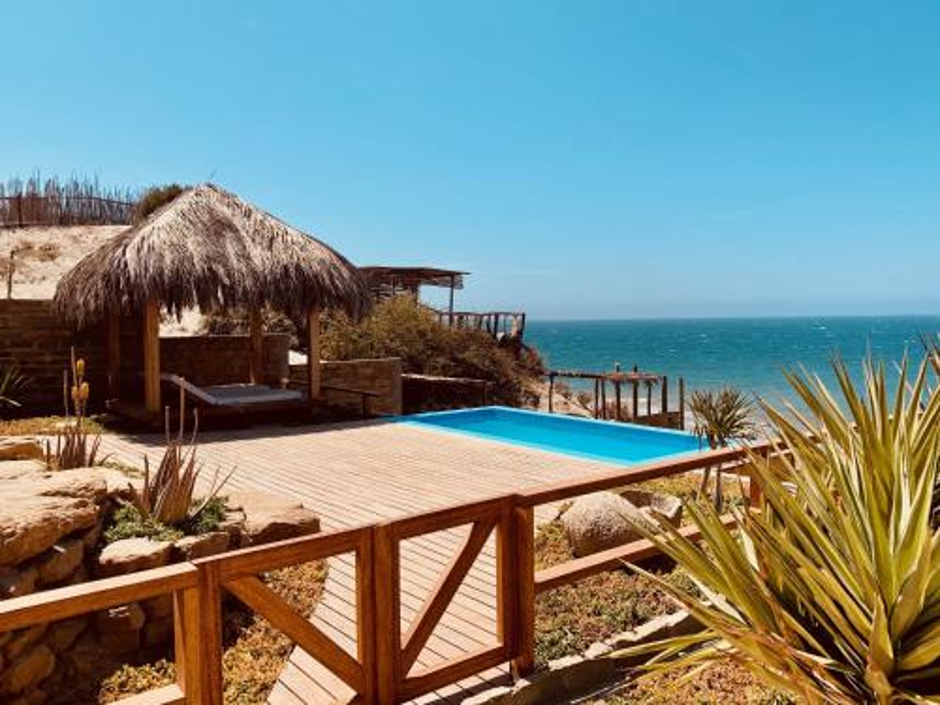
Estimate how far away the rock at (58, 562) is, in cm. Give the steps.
Edge pixels: (37, 572), (85, 549)
Physical span ≈ 27.4 cm
Span in the image = √((85 − 37)² + (572 − 549)²) = 53 px
Focal length ≈ 660 px
Depth = focal length × physical span / span in the image = 660 × 27.4 / 53 = 341.2 cm
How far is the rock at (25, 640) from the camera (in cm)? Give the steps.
Edge pixels: (0, 643), (46, 631)
Physical span ≈ 22.5 cm
Span in the image = √((46 − 0)² + (643 − 631)²) = 48 px
Depth = focal length × physical span / span in the image = 660 × 22.5 / 48 = 309.4 cm
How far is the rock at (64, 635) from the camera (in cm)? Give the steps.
Edge pixels: (53, 649), (85, 617)
Physical span ≈ 23.4 cm
Span in the image = √((85 − 53)² + (649 − 617)²) = 45 px
Depth = focal length × physical span / span in the image = 660 × 23.4 / 45 = 343.2 cm
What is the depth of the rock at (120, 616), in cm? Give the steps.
Edge pixels: (96, 623), (145, 615)
Physical span ≈ 26.7 cm
Span in the image = √((145 − 96)² + (623 − 615)²) = 50 px
Depth = focal length × physical span / span in the image = 660 × 26.7 / 50 = 352.4 cm
